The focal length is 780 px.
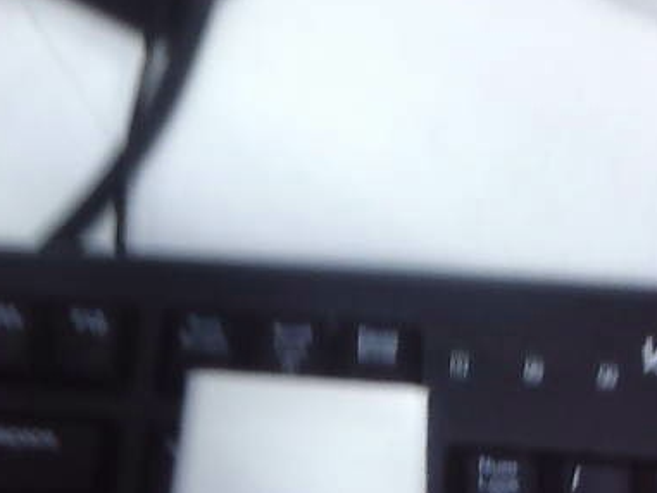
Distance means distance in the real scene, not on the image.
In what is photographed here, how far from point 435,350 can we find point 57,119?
12.5cm

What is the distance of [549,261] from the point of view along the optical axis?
0.206 meters

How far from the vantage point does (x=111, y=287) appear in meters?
0.170

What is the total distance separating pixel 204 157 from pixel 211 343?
68 mm

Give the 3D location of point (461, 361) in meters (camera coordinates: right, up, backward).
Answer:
(0.029, -0.025, -0.171)

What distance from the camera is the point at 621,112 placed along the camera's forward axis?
0.226 metres

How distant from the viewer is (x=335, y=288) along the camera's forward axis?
17.5 cm

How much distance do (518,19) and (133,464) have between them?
0.170 meters

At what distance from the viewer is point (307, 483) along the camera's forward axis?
125mm

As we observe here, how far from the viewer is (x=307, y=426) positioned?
0.128 m

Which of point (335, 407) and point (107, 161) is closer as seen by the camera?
point (335, 407)

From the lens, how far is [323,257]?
0.204 meters

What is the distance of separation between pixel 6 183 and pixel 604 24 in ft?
0.589

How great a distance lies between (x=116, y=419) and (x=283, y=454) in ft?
0.160

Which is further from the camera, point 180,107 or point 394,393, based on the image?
point 180,107

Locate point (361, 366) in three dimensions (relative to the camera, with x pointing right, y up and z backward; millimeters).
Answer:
(7, -26, -167)

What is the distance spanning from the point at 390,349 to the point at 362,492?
4.9cm

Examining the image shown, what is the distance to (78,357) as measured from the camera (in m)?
0.163

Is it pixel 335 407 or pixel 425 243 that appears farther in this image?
pixel 425 243

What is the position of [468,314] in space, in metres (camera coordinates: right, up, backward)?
(0.031, -0.015, -0.176)

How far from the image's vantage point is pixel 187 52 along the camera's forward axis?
22.6cm
